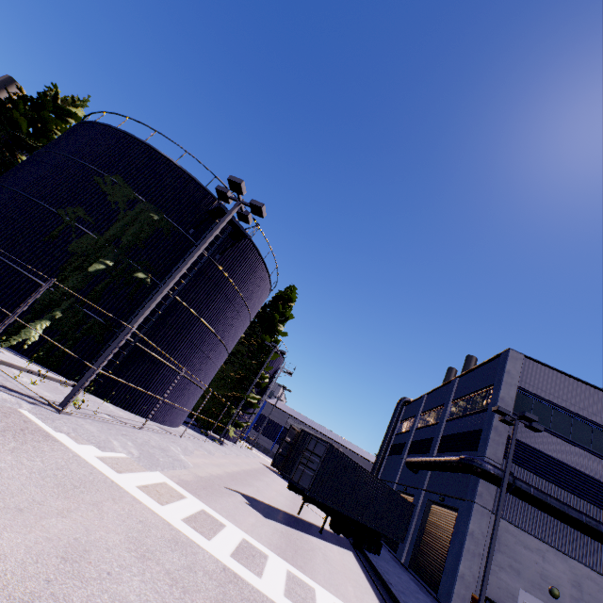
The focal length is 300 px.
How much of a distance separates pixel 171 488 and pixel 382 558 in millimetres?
15305

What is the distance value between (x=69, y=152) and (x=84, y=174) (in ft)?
7.30

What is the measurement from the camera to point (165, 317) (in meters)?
16.4

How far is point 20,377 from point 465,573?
21.5 m

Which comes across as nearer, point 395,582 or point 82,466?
point 82,466

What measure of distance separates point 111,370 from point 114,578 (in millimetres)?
12234

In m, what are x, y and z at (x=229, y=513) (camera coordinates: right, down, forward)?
(-2.35, 6.89, 9.82)

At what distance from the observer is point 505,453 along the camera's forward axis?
58.6 ft

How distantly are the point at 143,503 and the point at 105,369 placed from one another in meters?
9.49

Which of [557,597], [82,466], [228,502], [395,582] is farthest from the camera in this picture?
[557,597]

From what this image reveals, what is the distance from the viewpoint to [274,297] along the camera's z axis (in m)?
34.2

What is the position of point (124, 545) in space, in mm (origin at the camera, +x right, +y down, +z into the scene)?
(-2891, 3985, 4934)

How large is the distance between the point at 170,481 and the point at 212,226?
1314 cm

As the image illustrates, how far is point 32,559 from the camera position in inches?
142

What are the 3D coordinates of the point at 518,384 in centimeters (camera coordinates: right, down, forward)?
(1421, 546, 1973)

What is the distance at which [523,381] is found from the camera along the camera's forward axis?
19.8 metres

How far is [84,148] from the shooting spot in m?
16.7

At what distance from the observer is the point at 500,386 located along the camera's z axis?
19500mm

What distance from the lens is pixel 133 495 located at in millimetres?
6906

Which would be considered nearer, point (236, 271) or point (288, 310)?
point (236, 271)

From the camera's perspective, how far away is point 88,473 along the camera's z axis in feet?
21.7

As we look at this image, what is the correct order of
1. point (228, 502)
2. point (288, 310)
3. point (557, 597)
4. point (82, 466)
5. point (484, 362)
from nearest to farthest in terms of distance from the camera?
1. point (82, 466)
2. point (228, 502)
3. point (557, 597)
4. point (484, 362)
5. point (288, 310)

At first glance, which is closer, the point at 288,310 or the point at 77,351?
the point at 77,351
